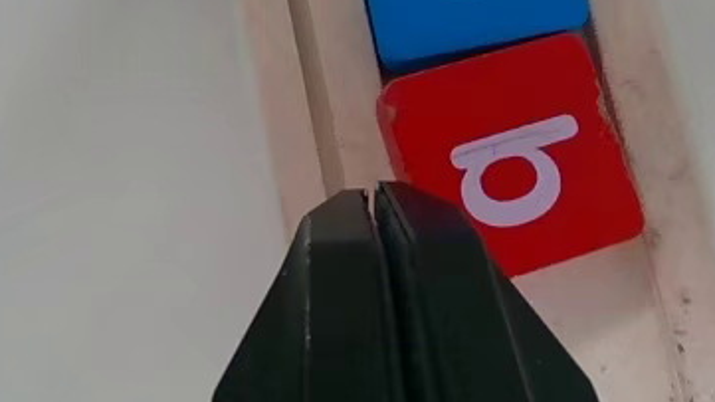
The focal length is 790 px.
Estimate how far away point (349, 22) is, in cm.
11.9
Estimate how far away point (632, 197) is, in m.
0.104
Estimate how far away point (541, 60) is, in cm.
10.7
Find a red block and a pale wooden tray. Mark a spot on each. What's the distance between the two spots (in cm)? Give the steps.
Red block: pixel (506, 133), depth ≈ 10.5 cm
Pale wooden tray: pixel (636, 307), depth ≈ 11.2 cm
Offset across the image ≈ 3.2 cm
Depth offset = 11.2 - 10.5 = 0.7 cm
Straight-line distance = √(offset across the image² + depth offset²) = √(3.2² + 0.7²) = 3.3 cm
